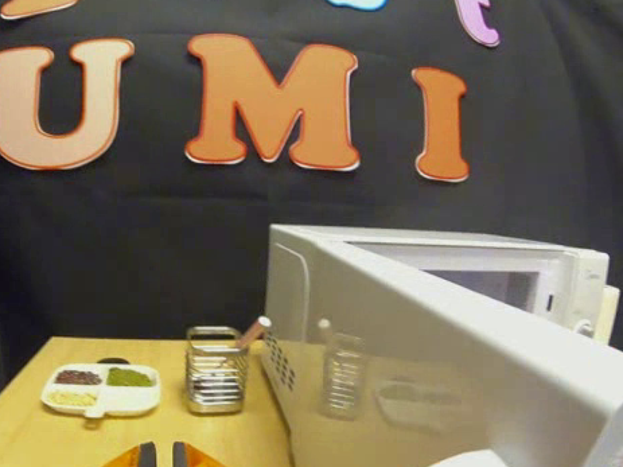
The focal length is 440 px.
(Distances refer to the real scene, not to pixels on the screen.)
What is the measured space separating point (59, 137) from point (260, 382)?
2.125 feet

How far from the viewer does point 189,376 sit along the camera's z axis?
52.0 centimetres

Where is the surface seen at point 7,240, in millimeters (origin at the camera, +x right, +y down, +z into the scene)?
(-616, 6, 722)

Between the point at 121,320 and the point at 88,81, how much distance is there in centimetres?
57.6

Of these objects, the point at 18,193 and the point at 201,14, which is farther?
the point at 201,14

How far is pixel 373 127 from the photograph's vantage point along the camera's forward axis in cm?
94.0

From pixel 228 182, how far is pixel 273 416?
1.700ft

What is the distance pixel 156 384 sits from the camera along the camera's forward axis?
0.54 meters

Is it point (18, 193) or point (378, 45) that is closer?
point (18, 193)

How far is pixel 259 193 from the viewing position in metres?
0.86

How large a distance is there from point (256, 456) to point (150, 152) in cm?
64.8

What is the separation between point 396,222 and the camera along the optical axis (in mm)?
974

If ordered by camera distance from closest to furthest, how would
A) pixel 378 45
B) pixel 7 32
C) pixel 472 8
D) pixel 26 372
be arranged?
pixel 26 372
pixel 7 32
pixel 378 45
pixel 472 8

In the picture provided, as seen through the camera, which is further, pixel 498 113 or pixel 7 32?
pixel 498 113

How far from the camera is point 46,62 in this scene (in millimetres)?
702

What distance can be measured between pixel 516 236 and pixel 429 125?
410 mm

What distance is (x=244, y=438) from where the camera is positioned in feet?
1.45

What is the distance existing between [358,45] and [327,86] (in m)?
0.16

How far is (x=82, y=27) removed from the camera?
2.371 ft

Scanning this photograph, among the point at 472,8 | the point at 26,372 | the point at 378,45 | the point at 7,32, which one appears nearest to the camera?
the point at 26,372

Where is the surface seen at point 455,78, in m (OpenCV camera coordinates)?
(0.405, -0.444, 1.023)

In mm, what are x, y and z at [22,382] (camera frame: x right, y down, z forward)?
(-388, 239, 462)

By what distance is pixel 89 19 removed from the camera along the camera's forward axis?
726 millimetres
